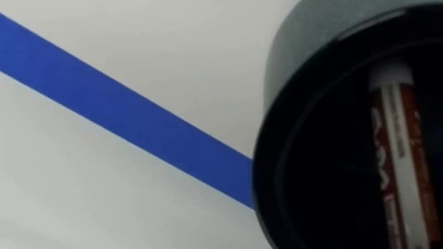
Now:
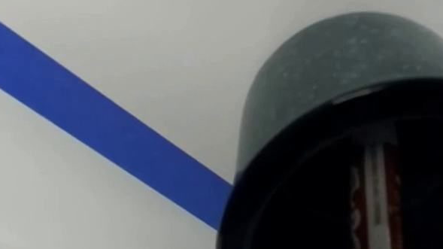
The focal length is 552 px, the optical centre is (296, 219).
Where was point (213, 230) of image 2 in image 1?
[245, 207]
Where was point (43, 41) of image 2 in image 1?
[71, 45]
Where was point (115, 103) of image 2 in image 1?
[141, 95]
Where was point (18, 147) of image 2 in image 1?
[59, 147]
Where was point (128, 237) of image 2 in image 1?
[166, 221]
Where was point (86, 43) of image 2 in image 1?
[109, 42]
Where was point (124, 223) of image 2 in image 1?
[161, 208]
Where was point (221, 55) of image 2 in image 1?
[234, 38]
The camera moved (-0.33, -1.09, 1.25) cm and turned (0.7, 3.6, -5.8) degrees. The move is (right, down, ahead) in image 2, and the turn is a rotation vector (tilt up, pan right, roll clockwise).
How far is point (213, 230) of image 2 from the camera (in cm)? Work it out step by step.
In image 1: (245, 207)
Lens distortion: small
Without the rotation = (245, 207) rotated by (-0.7, -3.6, 5.8) degrees = (211, 207)
Shift in y = 207 - 230 = -23 px
Pixels from centre = 207 - 219 = -12 px
Depth = (focal length * move down - pixels from centre * move ahead) / shift = (552 * (-1.09) - (-12) * 1.25) / (-23) = (-601.68 - (-15)) / (-23) = -586.68 / (-23) = 25.5 cm
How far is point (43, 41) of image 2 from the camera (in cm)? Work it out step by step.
In image 1: (71, 45)
Lens distortion: small
Without the rotation = (71, 45) rotated by (-0.7, -3.6, 5.8) degrees = (50, 24)
Shift in y = 24 - 41 = -17 px
Pixels from centre = 24 - 219 = -195 px
Depth = (focal length * move down - pixels from centre * move ahead) / shift = (552 * (-1.09) - (-195) * 1.25) / (-17) = (-601.68 - (-243.75)) / (-17) = -357.93 / (-17) = 21.1 cm
